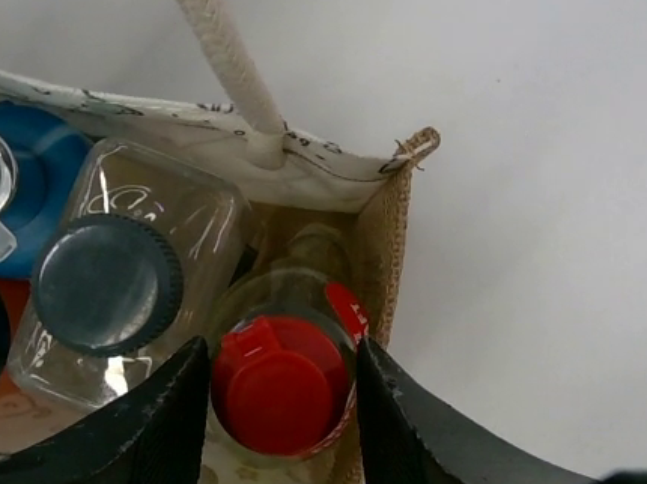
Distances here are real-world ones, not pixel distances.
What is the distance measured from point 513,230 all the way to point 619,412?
0.114m

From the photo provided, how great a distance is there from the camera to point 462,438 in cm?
8.7

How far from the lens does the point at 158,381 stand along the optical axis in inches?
4.24

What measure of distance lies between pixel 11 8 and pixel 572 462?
0.393 meters

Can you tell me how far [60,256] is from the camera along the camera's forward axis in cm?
13.4

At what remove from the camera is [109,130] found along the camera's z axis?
0.180m

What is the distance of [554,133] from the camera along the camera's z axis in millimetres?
329

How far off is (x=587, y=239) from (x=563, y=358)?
66mm

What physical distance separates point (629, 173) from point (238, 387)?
29.0 cm

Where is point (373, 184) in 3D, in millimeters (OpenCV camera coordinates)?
(16, -18, 188)

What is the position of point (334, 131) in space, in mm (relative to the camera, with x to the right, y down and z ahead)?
(6, -60, 323)

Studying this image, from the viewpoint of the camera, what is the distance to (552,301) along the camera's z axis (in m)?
0.323

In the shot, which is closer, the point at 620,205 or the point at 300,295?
the point at 300,295

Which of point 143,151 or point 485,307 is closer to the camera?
point 143,151

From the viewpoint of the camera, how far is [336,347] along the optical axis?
4.90 inches

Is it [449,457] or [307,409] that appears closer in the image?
[449,457]

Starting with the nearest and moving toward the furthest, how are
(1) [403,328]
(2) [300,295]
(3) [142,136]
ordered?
(2) [300,295] → (3) [142,136] → (1) [403,328]

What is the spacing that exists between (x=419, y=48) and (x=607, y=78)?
105 millimetres

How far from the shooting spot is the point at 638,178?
330 mm

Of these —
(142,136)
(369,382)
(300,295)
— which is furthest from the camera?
(142,136)

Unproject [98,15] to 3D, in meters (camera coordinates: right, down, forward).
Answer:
(-0.123, -0.124, 0.320)

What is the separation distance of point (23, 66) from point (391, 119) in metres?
0.203

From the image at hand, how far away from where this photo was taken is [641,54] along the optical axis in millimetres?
334
